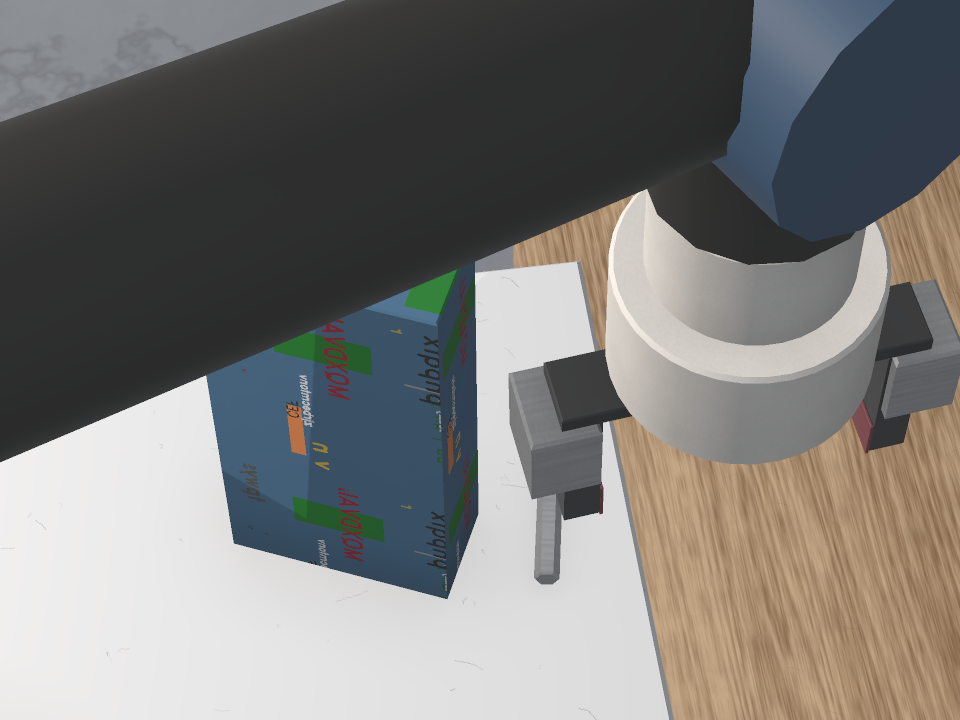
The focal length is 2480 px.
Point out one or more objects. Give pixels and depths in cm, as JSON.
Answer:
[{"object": "box", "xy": [360, 439], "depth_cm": 87.2}]

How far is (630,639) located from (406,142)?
46.3cm

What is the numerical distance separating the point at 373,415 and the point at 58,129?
386 mm

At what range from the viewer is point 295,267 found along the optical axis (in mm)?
492

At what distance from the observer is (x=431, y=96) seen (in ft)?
1.653

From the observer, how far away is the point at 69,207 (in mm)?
468

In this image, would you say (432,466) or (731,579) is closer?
(432,466)

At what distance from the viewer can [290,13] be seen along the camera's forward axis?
1.272m

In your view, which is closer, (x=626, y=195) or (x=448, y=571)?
(x=626, y=195)

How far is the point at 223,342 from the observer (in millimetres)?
492

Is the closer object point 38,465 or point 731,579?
point 38,465

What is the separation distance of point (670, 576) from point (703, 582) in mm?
27

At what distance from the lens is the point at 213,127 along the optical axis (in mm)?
484

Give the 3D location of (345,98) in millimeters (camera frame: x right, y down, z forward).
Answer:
(-27, -52, 497)

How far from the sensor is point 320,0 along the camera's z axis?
1.268 meters

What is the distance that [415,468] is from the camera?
87.6 cm

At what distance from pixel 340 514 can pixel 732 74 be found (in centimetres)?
40.9

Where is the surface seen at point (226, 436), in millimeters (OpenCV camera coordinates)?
(-92, 28, 897)
